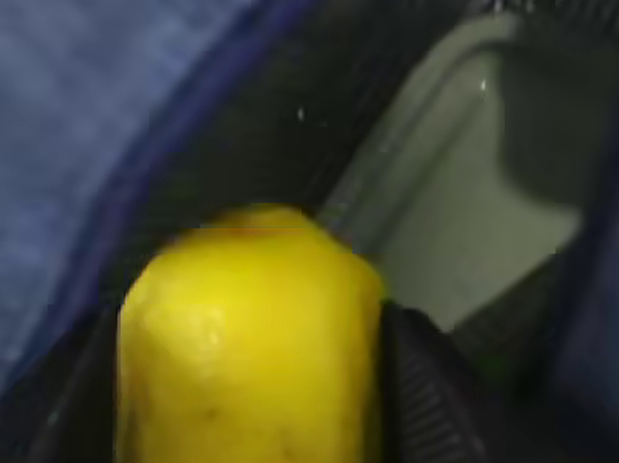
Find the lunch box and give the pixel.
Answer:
(465, 191)

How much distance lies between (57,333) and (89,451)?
0.021m

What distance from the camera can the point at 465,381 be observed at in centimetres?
9.6

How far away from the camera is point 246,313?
0.105 metres

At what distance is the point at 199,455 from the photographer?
102 millimetres

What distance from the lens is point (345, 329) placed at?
108 mm

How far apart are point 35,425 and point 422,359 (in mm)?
47

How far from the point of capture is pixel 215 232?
4.49 inches

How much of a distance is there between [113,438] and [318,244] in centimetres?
4.0

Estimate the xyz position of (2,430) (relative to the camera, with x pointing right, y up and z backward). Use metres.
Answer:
(-0.033, -0.021, -0.082)

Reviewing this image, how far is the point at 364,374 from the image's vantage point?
0.361ft

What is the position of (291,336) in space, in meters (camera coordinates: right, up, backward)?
(-0.002, -0.014, -0.105)

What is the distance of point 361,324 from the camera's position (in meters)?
0.111

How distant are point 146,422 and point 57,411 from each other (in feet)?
0.067

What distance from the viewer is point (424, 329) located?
11.0cm
